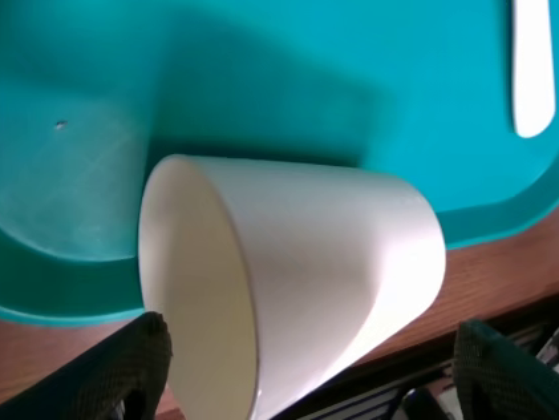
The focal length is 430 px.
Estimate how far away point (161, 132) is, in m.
0.133
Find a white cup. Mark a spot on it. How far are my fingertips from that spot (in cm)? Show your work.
Where the fingertips would meet: at (309, 334), depth: about 9.5 cm
White cup: at (292, 249), depth: about 9.4 cm
Forward = object depth - fingertip depth = 9.4 - 9.5 = -0.1 cm
Right of the fingertips: about -0.4 cm
Down from the fingertips: about -1.9 cm
Straight-line distance = sqrt(forward^2 + right^2 + down^2) = sqrt((-0.1)^2 + (-0.4)^2 + (-1.9)^2) = 1.9 cm
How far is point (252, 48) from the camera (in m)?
0.130
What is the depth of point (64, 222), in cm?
13.5
